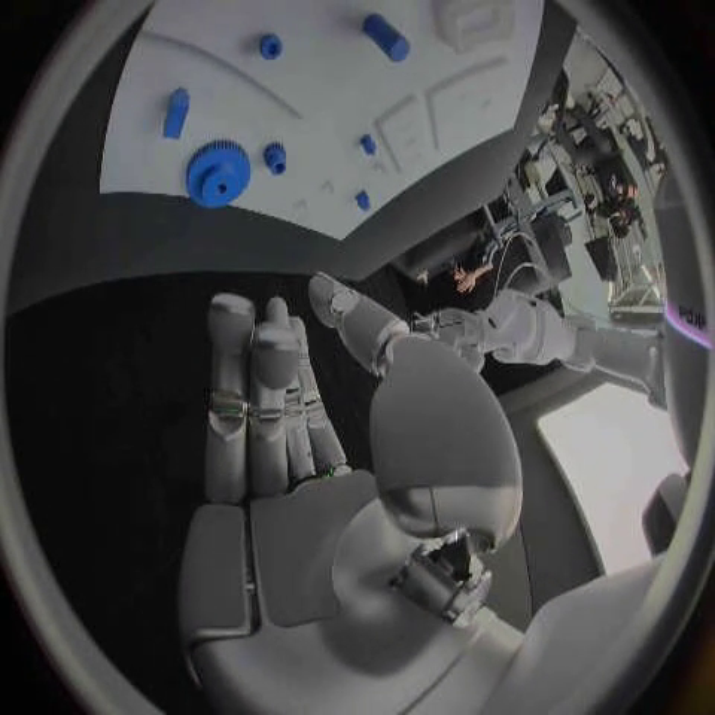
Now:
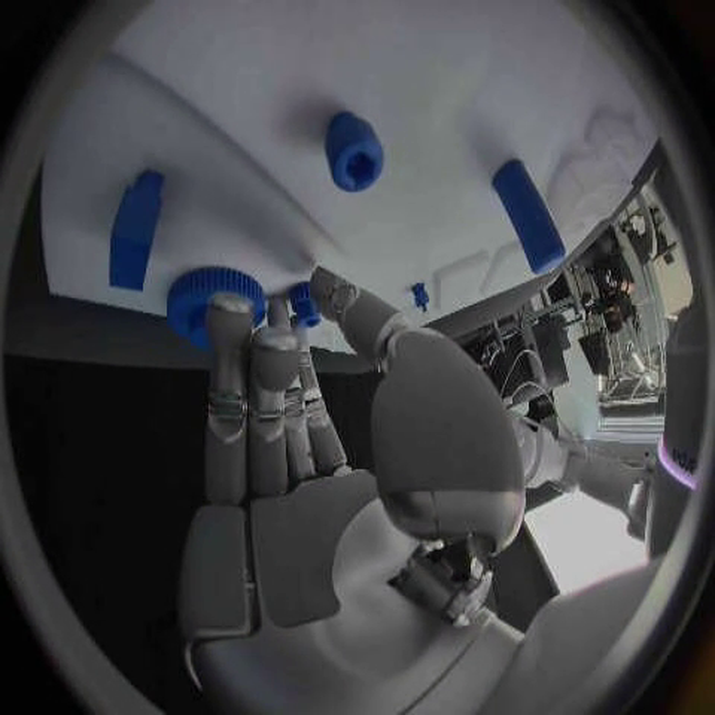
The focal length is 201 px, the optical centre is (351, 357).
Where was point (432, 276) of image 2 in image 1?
[374, 127]
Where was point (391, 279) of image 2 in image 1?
[338, 134]
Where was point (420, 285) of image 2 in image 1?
[366, 137]
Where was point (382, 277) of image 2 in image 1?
[330, 133]
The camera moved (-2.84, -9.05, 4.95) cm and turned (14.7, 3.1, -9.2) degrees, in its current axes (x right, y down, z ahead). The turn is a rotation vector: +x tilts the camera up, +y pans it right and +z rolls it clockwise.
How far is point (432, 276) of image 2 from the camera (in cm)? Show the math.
In image 1: (374, 127)
Lens distortion: too large to triangulate
Depth by eye ~ 16.2 cm
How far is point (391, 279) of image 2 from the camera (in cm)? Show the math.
In image 1: (338, 134)
Lens distortion: too large to triangulate
Depth by eye ~ 15.2 cm
